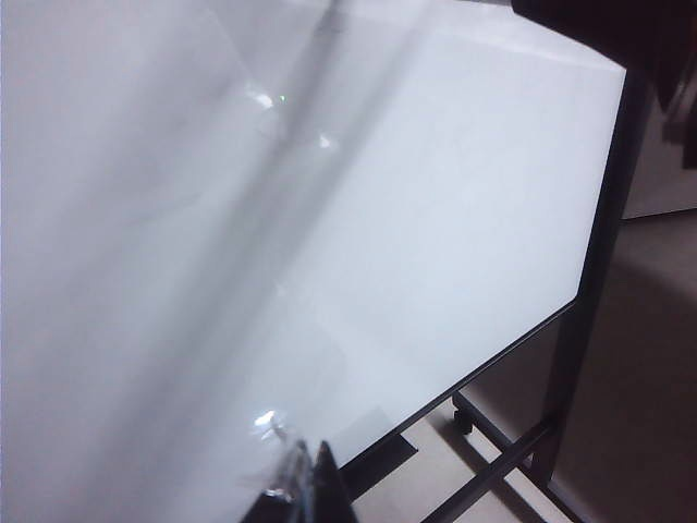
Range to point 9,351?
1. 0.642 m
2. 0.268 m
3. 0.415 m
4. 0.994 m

2.

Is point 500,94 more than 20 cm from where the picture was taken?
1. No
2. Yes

2.

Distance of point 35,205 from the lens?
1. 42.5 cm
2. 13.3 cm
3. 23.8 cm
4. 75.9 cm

3.

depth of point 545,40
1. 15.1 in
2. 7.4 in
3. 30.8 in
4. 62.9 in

1.

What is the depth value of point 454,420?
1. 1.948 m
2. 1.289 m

2.

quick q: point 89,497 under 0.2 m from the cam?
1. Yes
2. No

2.

